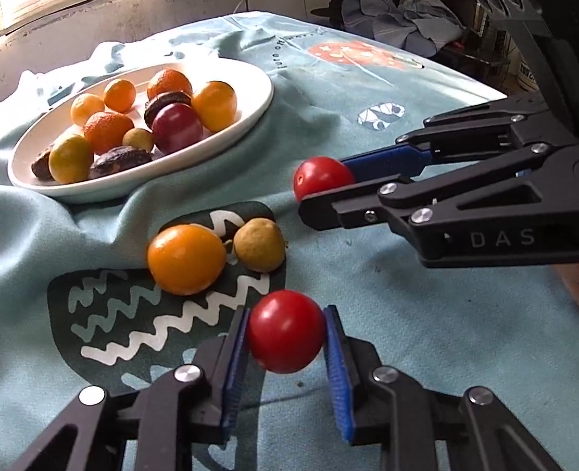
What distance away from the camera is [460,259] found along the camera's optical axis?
0.290 feet

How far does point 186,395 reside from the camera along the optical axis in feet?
0.231

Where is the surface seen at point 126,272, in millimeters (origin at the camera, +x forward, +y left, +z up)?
(166, 93, -22)

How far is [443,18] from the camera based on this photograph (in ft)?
3.037

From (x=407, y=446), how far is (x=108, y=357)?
0.140 meters

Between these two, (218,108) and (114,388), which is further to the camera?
(218,108)

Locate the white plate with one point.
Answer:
[253, 110]

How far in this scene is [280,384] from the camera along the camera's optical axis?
12.7cm

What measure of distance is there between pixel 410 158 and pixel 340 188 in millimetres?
43

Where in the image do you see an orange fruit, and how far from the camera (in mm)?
(186,259), 143 mm

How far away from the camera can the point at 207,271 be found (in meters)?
0.148

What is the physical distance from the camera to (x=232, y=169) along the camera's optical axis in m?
0.210

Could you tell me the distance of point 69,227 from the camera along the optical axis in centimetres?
13.7

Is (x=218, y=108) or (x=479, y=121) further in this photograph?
(x=218, y=108)

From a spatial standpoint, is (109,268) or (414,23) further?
(414,23)

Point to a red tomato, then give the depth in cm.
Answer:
(285, 330), 10.2 cm

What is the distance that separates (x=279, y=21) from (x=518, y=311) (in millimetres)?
598

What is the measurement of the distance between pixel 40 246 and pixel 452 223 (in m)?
0.183

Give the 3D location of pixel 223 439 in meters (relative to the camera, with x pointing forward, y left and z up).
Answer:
(0.065, 0.016, -0.049)

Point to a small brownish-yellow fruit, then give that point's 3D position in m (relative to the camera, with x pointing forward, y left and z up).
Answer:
(259,244), at (0.156, 0.015, -0.004)

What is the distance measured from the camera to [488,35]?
0.925 meters
